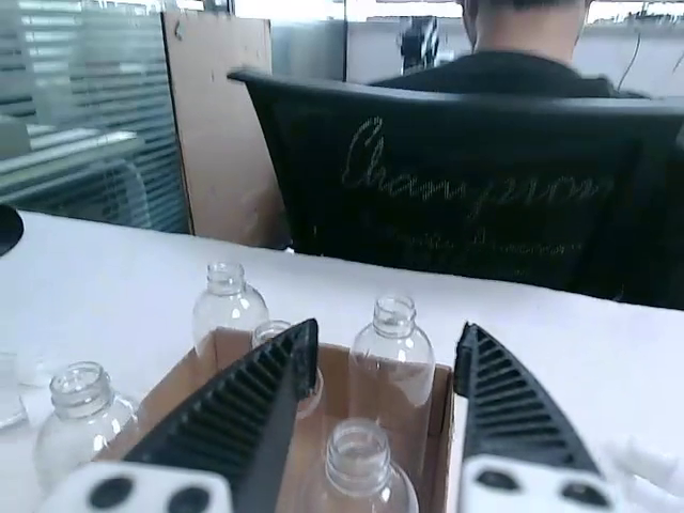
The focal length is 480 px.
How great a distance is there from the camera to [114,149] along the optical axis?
1.066m

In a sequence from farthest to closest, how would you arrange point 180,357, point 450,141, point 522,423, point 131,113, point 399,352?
1. point 131,113
2. point 450,141
3. point 180,357
4. point 399,352
5. point 522,423

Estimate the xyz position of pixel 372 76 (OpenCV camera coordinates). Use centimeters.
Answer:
(9.3, -76.6, 205.1)

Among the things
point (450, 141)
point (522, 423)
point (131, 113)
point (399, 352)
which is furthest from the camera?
point (131, 113)

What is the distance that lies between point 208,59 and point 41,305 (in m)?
0.865

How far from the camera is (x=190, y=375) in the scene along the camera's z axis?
0.954 ft

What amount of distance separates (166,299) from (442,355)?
25.2cm

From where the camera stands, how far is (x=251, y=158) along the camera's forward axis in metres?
1.366

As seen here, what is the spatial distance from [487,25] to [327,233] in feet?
1.061

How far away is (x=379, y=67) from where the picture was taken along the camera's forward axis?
2.024 m

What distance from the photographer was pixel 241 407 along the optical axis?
0.097m

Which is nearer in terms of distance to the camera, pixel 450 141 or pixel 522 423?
pixel 522 423

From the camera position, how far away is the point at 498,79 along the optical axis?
0.519 metres

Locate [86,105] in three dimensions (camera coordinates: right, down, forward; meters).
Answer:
(-0.546, -0.313, 0.998)

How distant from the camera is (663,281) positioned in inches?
20.06

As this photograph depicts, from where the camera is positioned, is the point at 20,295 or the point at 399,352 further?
the point at 20,295

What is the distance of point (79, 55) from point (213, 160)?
353 millimetres

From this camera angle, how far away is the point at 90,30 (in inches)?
38.40

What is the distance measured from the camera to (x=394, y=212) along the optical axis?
0.595 m

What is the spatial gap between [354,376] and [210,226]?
1.083 meters

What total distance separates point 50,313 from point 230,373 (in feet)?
1.268

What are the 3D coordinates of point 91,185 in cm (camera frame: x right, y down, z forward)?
(-55.3, -15.2, 103.3)
